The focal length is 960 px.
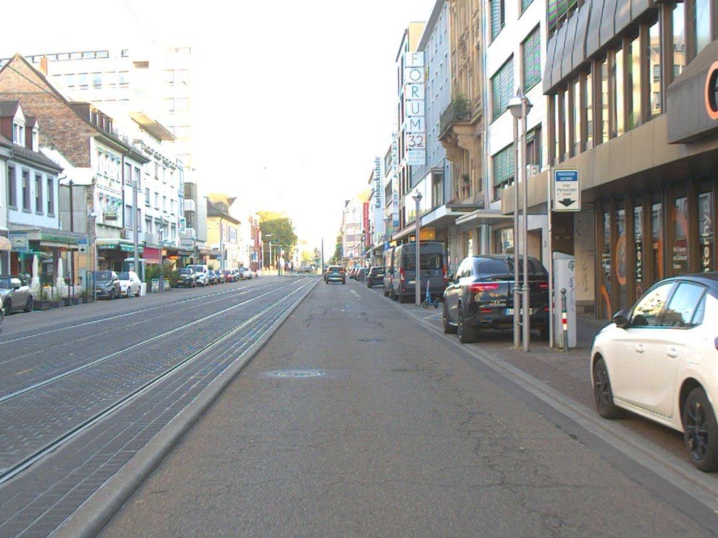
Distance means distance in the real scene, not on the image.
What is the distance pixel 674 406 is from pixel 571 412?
2473mm

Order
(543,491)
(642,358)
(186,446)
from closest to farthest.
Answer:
1. (543,491)
2. (186,446)
3. (642,358)

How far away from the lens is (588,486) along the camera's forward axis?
696cm

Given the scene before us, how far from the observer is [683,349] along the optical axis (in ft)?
25.1

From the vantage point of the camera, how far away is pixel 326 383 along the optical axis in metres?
12.7

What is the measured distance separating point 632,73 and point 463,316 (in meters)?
7.48

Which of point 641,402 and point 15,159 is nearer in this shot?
point 641,402

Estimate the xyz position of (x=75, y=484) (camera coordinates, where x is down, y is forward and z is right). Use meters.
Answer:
(1.40, 6.49, -1.92)

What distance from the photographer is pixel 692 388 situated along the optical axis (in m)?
7.70

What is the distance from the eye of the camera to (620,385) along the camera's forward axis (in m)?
9.48

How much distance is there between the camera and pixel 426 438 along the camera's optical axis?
28.7 ft

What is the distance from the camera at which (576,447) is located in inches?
329

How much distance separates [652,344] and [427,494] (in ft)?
9.79

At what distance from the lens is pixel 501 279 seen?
18911mm

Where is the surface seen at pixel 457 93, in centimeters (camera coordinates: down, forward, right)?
(-877, 5029, 517)

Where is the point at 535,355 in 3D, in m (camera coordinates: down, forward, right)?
(1.41, 16.27, 2.98)

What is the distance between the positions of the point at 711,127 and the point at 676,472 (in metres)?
7.06

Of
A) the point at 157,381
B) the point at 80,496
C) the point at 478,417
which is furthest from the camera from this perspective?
the point at 157,381

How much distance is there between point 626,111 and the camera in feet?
73.6

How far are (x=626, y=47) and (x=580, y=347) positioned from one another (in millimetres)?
8393

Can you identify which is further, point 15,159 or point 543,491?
point 15,159

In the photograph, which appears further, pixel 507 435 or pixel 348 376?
pixel 348 376

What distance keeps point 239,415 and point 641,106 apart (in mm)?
14415
